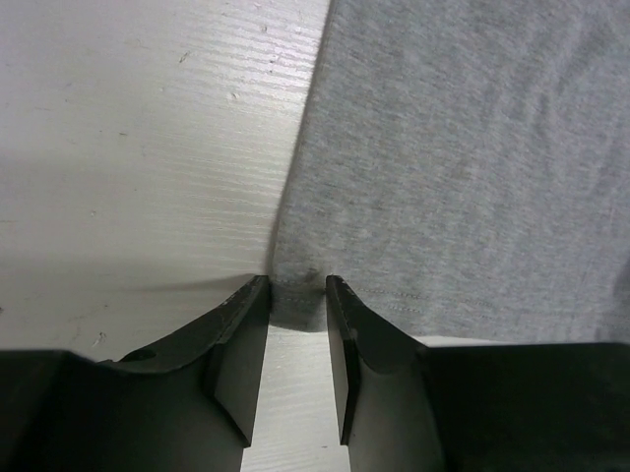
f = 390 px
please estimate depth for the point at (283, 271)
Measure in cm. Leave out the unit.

16

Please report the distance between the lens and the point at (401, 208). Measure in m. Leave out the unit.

0.17

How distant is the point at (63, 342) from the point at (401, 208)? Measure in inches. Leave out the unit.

6

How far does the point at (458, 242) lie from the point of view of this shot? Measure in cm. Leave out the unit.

19

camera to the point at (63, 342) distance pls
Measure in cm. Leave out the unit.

13

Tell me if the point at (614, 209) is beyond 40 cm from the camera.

No.

